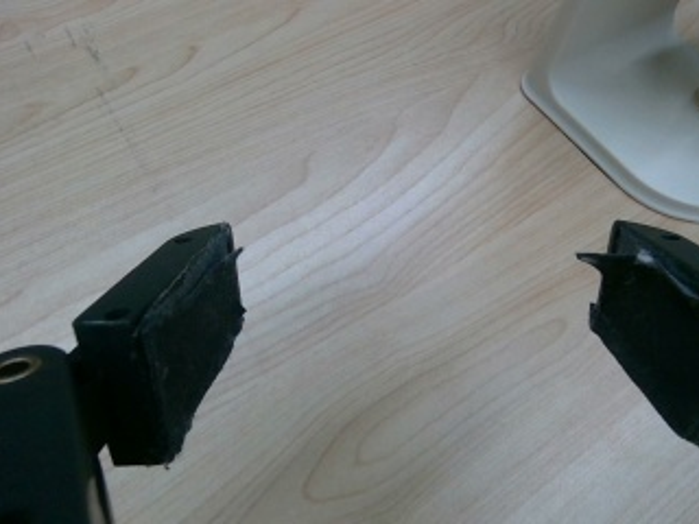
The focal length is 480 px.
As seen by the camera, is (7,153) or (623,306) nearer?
(623,306)

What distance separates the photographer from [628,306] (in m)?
0.090

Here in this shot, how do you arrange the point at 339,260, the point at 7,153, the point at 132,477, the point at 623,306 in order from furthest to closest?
the point at 7,153 → the point at 339,260 → the point at 132,477 → the point at 623,306

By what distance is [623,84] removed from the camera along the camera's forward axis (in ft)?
0.799

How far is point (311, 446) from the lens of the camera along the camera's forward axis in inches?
6.96

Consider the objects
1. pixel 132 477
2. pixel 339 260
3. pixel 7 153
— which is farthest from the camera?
pixel 7 153

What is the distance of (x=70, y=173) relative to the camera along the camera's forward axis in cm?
22.9

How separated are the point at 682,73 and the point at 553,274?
15.1cm

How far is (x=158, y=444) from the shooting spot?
7.7cm

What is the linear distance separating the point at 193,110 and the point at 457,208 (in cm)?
14.2

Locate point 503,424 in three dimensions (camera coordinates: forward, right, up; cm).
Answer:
(18.0, 6.0, -6.3)

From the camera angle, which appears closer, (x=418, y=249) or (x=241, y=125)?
(x=418, y=249)

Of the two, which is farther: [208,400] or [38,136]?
[38,136]

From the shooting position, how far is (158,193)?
8.84 inches

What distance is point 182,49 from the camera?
10.44 inches

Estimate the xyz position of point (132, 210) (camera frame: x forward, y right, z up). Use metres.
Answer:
(0.221, -0.097, 0.023)

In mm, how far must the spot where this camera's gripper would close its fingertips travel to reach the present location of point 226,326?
44

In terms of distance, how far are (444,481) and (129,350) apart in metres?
0.138

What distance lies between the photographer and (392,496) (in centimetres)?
16.9

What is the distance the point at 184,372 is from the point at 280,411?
4.20 inches

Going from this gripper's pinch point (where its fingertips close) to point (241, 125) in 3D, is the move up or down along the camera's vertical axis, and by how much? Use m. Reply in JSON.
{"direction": "up", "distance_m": 0.064}

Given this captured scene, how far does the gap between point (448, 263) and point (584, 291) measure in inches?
2.45

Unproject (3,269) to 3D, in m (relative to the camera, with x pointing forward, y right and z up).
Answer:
(0.207, -0.142, -0.003)

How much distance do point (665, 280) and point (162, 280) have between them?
0.088m

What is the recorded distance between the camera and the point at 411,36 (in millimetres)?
274

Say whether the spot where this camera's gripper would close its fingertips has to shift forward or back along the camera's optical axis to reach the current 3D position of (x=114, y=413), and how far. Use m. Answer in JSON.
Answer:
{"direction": "back", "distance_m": 0.031}

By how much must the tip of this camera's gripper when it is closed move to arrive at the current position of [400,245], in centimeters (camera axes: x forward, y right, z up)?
(10.7, 1.0, 0.3)
